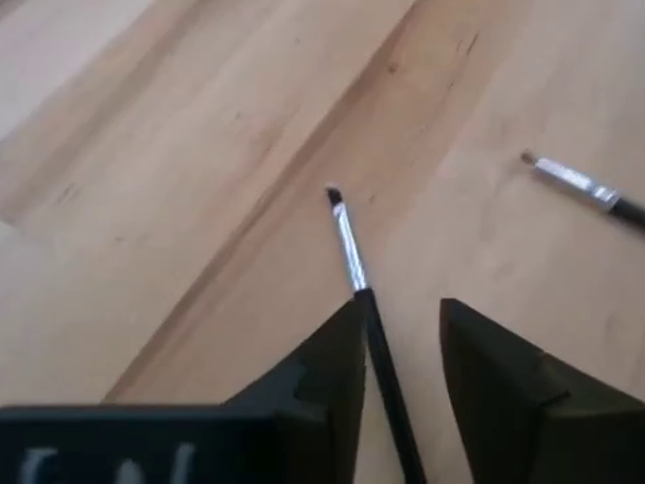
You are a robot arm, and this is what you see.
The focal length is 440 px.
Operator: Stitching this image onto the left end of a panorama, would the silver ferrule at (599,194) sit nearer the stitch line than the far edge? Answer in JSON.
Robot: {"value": "yes"}
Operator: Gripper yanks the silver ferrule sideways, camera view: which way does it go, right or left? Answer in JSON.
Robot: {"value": "left"}
